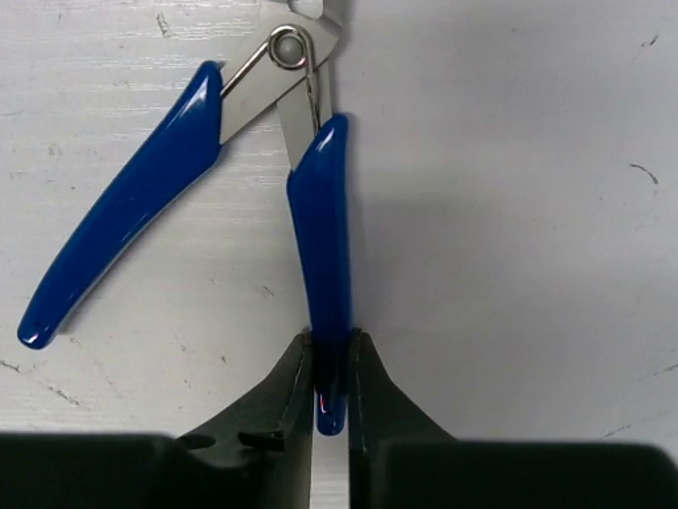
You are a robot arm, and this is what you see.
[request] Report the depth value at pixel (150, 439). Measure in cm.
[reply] ~3.5 cm
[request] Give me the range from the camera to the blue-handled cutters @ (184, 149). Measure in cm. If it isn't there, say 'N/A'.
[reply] ~11.4 cm
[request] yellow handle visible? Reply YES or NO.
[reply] NO
